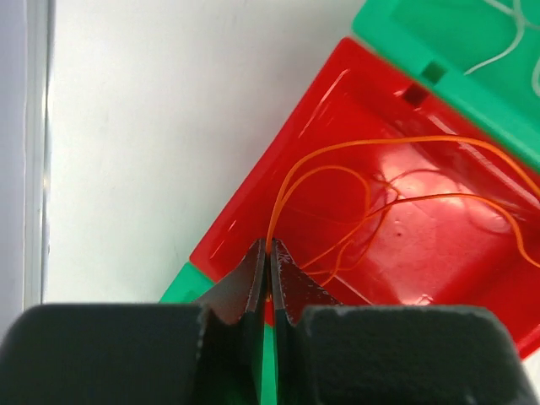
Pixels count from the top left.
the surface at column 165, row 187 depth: 242 mm
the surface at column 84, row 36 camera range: 231 mm
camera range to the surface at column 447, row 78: 123 mm
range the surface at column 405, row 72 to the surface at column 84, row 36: 222 mm
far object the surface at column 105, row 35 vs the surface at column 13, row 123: the surface at column 13, row 123
